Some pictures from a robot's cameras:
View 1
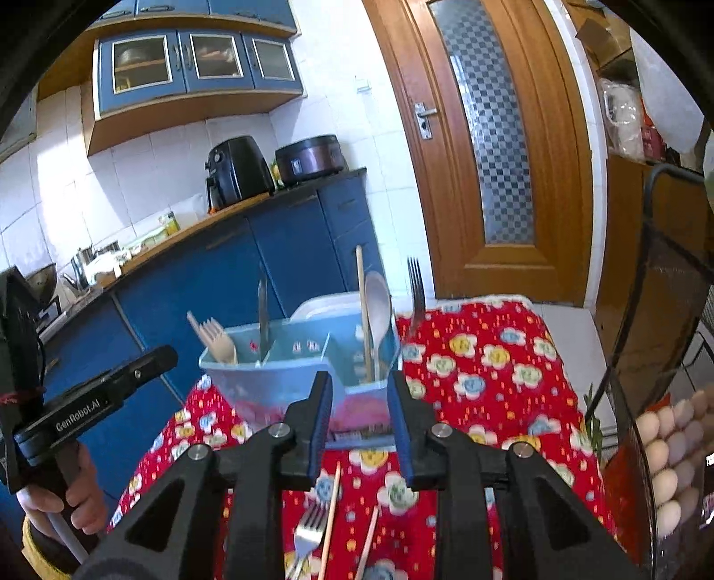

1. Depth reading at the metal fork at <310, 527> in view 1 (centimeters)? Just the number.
18.8
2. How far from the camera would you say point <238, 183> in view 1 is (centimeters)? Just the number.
88.5
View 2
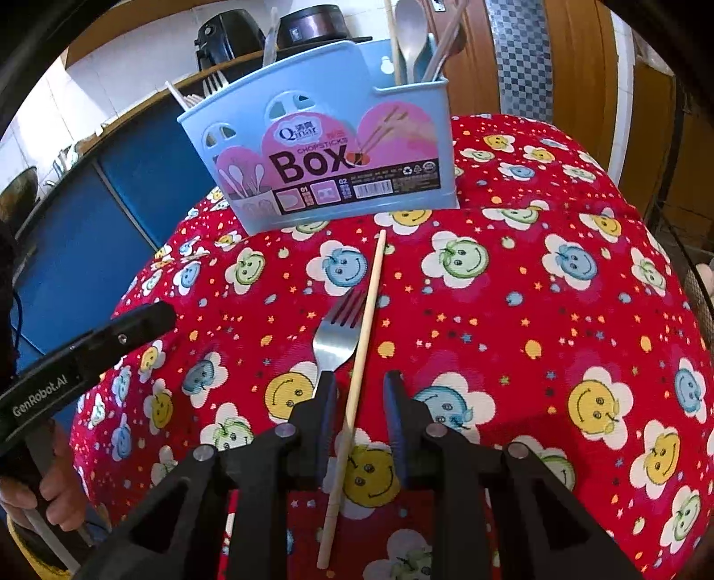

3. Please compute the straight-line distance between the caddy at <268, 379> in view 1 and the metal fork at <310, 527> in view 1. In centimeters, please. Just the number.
14.4
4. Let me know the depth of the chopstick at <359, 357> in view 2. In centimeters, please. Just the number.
12.9
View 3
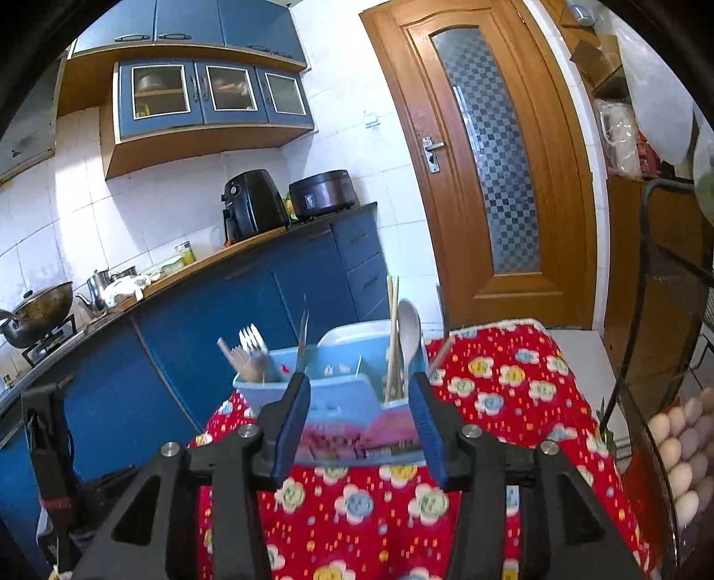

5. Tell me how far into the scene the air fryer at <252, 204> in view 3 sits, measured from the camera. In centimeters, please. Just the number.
96.7
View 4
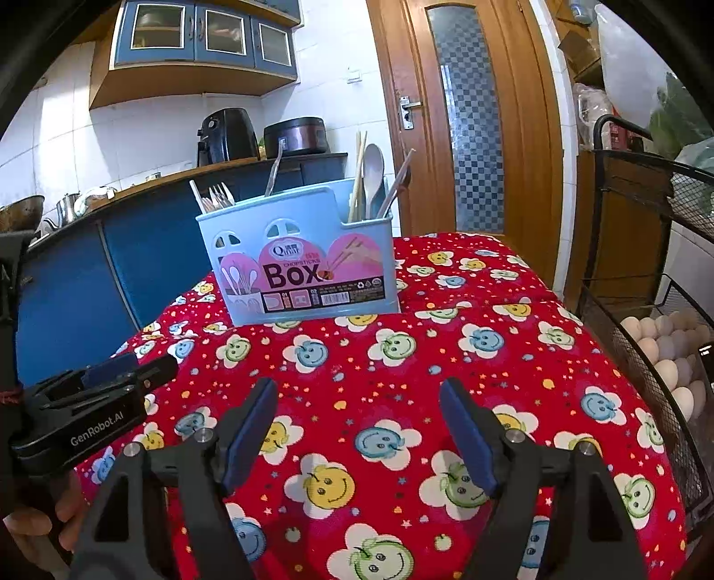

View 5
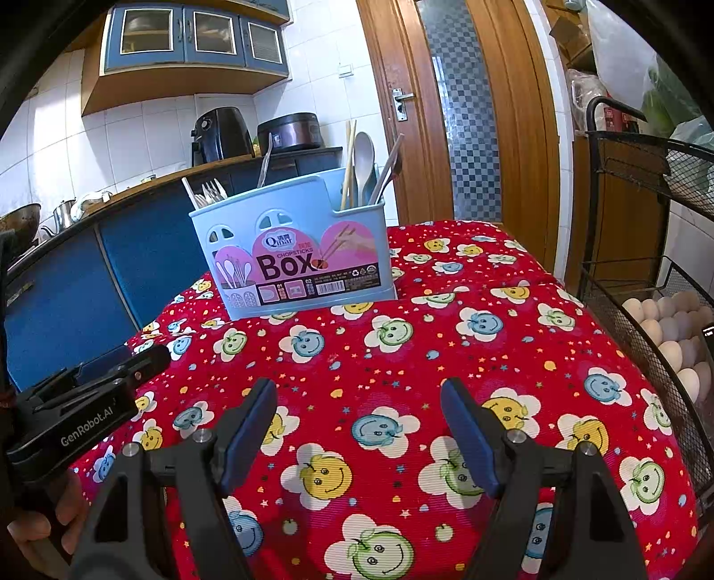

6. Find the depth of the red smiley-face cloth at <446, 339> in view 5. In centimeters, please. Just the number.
19.9
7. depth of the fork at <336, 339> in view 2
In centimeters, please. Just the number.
13.9
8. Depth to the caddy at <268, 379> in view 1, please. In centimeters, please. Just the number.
21.7
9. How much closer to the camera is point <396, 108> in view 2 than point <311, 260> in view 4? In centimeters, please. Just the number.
11.0
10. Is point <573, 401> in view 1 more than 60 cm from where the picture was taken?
No
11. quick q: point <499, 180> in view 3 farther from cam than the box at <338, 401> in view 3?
Yes
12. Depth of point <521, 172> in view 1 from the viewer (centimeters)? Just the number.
94.4
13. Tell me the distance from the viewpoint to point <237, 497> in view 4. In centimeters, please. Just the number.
12.2
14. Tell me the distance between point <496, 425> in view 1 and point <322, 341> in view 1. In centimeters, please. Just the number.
20.2
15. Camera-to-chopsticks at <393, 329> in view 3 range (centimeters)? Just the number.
25.9
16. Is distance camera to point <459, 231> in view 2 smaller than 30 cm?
Yes
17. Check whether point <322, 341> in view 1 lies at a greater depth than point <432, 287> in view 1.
No
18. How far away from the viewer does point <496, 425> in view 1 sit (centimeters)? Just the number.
24.2
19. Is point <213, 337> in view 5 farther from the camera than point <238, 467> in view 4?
Yes
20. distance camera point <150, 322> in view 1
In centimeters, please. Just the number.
53.1
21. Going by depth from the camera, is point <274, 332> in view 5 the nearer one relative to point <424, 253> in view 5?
Yes
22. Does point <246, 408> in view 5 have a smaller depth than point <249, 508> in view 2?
No
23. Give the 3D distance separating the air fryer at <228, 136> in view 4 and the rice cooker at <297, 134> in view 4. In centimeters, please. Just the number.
35.6
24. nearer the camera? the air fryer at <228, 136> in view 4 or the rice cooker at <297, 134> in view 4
air fryer
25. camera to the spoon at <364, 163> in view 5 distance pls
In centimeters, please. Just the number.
24.3
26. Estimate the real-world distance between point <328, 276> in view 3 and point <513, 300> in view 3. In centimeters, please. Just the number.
93.6
